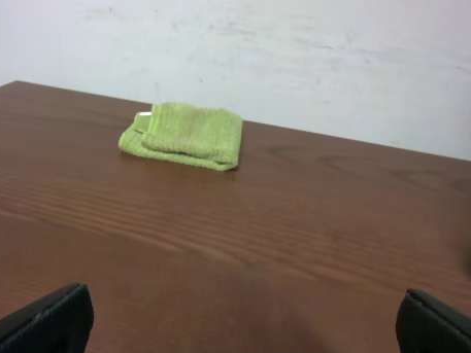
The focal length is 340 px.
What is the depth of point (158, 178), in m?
0.432
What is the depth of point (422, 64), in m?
0.546
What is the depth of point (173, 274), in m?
0.307
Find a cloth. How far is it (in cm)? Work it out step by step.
Position in the image: (189, 134)
Edge pixels: (131, 123), (239, 143)
Apparent size = √((239 - 131)² + (143 - 123)²) = 110 px
Actual size ≈ 16.0 cm
Depth = focal length · actual size / apparent size = 340 · 16.0 / 110 = 49.5 cm
